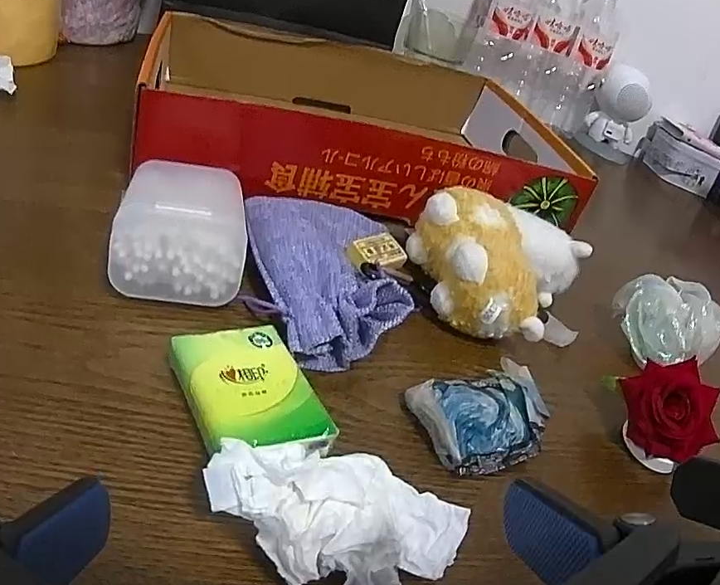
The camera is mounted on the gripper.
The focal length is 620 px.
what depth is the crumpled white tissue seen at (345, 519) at 19.3 cm
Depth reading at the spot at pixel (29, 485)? 19.5 cm
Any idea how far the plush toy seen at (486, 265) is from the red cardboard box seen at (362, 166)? 11.8 cm
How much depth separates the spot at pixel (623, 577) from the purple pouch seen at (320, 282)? 22.9 cm
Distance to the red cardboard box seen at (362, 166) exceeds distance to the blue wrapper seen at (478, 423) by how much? 12.6 cm
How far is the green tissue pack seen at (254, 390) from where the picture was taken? 24.0 cm
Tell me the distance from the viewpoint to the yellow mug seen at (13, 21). 48.0 cm
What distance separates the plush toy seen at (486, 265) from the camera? 31.7 cm
